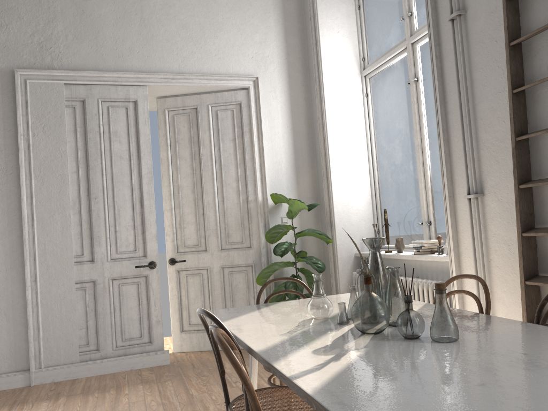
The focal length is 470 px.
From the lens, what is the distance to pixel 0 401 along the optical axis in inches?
155

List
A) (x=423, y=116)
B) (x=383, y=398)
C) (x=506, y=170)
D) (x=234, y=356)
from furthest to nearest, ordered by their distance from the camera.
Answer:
(x=423, y=116) > (x=506, y=170) > (x=234, y=356) > (x=383, y=398)

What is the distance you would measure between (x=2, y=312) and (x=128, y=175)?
1.69m

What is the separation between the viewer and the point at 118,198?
15.5ft

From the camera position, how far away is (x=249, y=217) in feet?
16.9

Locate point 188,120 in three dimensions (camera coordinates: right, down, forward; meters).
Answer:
(-0.95, -0.99, 5.26)

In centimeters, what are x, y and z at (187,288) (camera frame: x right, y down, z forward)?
(-95, 86, 518)

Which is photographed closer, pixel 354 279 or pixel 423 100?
pixel 423 100

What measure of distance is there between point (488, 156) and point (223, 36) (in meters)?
3.30

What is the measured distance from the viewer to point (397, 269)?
2.06 metres

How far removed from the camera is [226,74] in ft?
16.8

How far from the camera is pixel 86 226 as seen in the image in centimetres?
461

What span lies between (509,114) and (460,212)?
0.71 meters

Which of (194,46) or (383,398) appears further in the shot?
(194,46)

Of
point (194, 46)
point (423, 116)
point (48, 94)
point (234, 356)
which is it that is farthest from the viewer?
point (194, 46)

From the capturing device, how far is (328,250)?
16.6 ft

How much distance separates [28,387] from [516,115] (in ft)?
14.6

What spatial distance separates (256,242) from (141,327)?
1441 millimetres

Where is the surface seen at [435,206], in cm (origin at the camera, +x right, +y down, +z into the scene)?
(142, -3, 419)

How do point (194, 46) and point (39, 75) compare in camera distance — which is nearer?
point (39, 75)

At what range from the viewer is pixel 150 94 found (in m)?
5.18

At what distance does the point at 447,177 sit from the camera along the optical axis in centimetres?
319

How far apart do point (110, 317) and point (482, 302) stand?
11.0 feet
